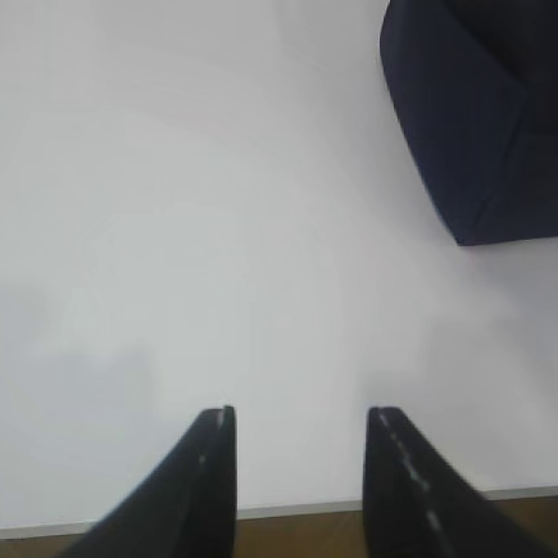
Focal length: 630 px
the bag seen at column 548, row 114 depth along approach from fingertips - 23.2 centimeters.
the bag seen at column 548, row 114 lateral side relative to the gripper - Right.
